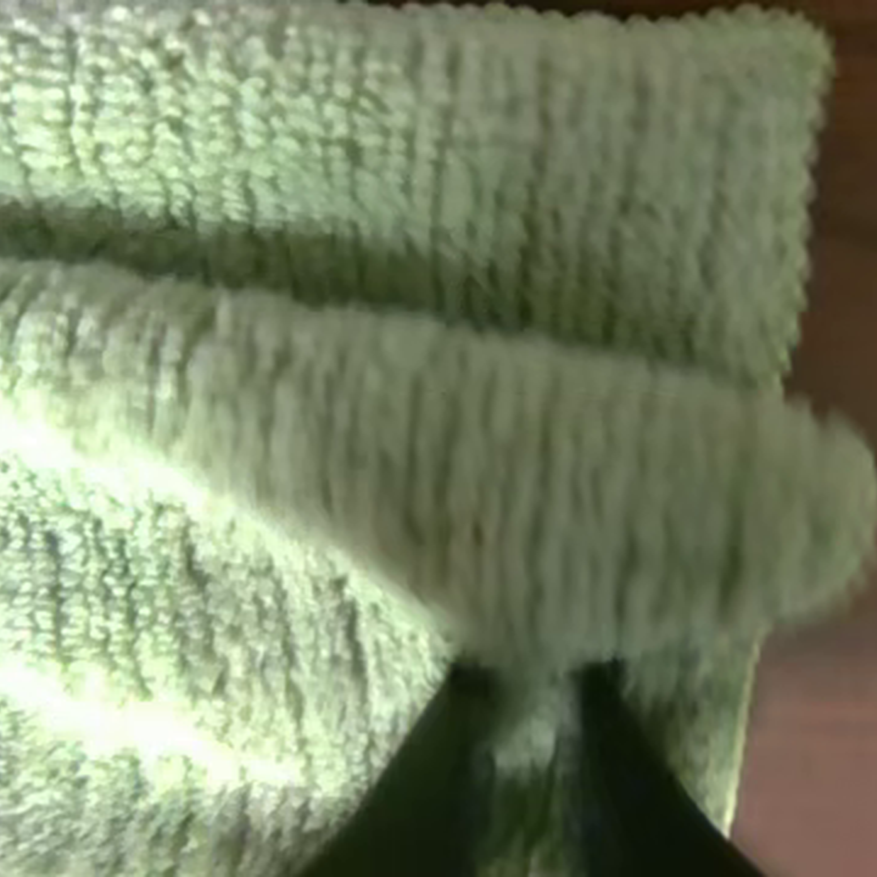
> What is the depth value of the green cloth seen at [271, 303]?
approximately 8.2 cm
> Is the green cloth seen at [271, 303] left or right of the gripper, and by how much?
left: 2.5 cm
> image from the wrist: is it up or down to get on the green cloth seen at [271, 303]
up
